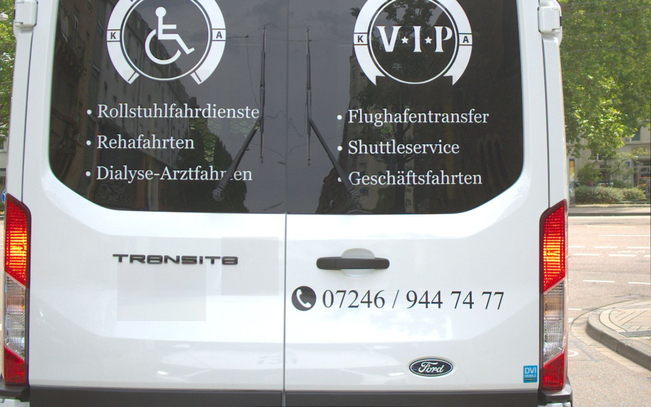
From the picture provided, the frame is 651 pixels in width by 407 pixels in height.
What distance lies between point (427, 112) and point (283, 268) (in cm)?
69

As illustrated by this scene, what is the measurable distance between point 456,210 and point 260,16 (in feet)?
2.97

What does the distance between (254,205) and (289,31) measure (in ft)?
1.92

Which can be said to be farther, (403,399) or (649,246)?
(649,246)

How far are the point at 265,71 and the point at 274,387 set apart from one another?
1008 millimetres

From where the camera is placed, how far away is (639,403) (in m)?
8.14

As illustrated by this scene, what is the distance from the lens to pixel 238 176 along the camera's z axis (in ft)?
12.1

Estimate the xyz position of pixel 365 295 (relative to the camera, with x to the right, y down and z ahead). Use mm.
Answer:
(136, 311, 3797)

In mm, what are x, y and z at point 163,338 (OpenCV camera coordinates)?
(-519, 450, 3772)

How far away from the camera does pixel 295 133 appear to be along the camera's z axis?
3.73 meters

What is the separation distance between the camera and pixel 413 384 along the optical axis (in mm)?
3715

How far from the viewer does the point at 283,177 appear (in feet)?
12.3

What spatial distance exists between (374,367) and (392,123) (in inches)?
32.2

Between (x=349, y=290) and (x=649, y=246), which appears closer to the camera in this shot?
(x=349, y=290)

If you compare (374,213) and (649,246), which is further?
(649,246)

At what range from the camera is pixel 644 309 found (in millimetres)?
14102

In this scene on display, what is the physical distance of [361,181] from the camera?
12.5 feet

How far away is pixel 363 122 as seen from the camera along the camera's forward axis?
3902 millimetres

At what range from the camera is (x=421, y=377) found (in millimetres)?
3734

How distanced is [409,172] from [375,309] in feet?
1.51

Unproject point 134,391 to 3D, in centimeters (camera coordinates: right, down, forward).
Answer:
(-60, 61, 371)
